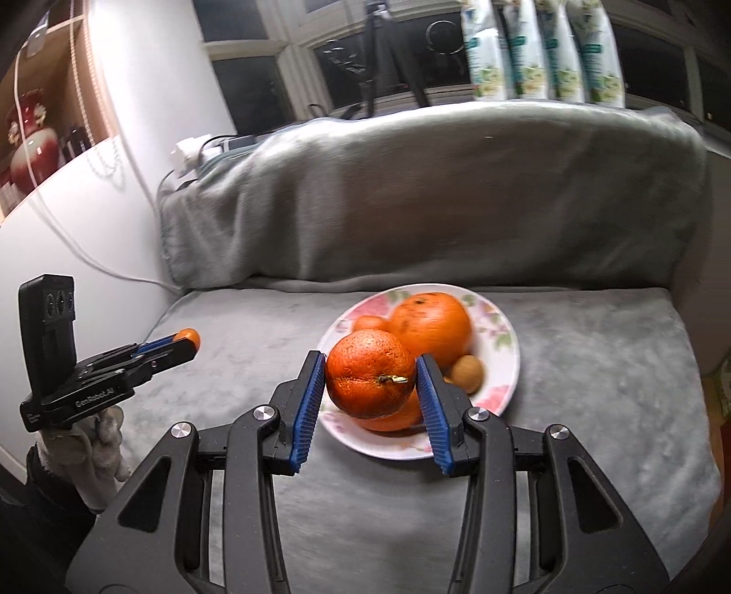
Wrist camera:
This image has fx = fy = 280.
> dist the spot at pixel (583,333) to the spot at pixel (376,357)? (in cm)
22.9 centimeters
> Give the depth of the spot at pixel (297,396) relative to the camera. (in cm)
8.8 centimeters
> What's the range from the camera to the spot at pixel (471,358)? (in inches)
8.3 inches
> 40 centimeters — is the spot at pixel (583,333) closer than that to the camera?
yes
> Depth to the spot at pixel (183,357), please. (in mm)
182 millimeters
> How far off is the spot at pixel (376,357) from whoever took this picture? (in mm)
113 millimeters
